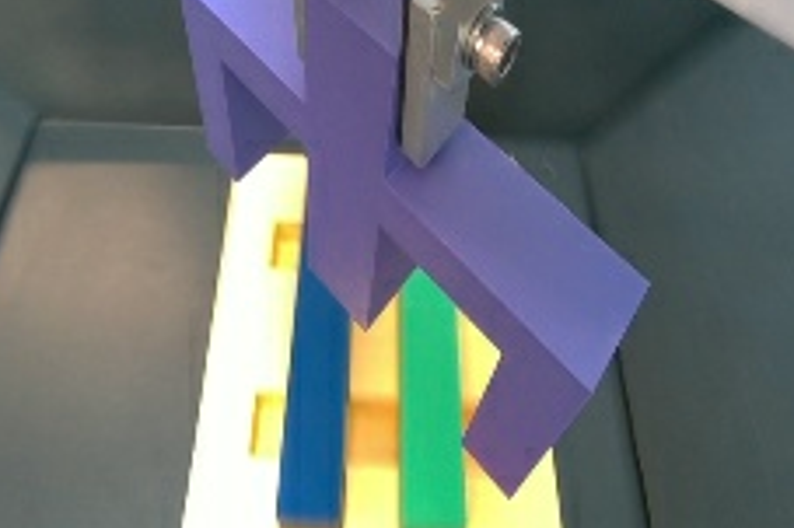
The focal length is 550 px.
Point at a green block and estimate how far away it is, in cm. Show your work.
Pixel: (431, 470)
Opposite edges: (400, 403), (459, 403)
Span in the image = 459 - 400 = 59 px
Actual span: about 3.6 cm
Distance from the camera = focal length * actual span / span in the image = 550 * 3.6 / 59 = 33.6 cm
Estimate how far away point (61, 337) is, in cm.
44.0
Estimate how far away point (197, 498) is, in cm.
33.6
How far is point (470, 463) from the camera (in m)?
0.342
